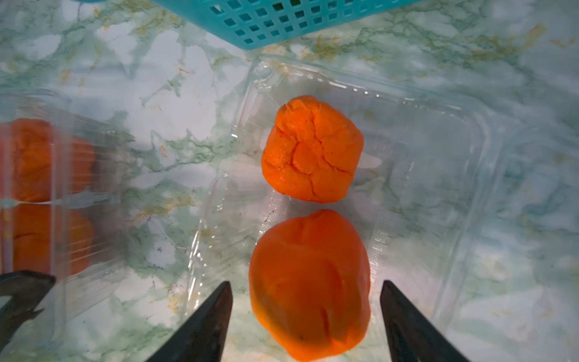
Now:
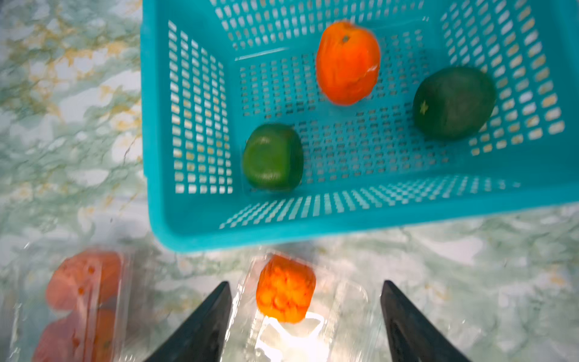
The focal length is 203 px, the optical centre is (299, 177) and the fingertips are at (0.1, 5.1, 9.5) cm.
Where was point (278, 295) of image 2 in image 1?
[300, 150]
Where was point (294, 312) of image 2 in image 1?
[327, 178]
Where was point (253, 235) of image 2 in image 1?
out of view
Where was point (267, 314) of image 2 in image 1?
[281, 185]
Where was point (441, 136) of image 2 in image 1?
out of view
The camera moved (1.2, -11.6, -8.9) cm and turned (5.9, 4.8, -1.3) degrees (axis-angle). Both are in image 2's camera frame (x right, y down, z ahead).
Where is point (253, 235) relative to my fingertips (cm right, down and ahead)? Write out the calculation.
Match in image 1: out of view, so can't triangulate
Estimated depth: about 15.9 cm
Right of the camera: about -3.6 cm
Down from the camera: about 4.2 cm
From the fingertips = (right, down, depth) - fingertips = (-3.6, 4.2, 15.9) - (0.1, 5.1, 9.5) = (-3.7, -0.9, 6.4) cm
Between the fingers? no
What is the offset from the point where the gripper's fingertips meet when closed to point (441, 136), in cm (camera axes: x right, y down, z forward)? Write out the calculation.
Match in image 1: out of view, so can't triangulate
Estimated depth: about 21.0 cm
Right of the camera: about 14.7 cm
Down from the camera: about -3.9 cm
From the fingertips = (right, down, depth) - fingertips = (14.7, -3.9, 21.0) - (0.1, 5.1, 9.5) = (14.6, -9.0, 11.5) cm
Between the fingers? no
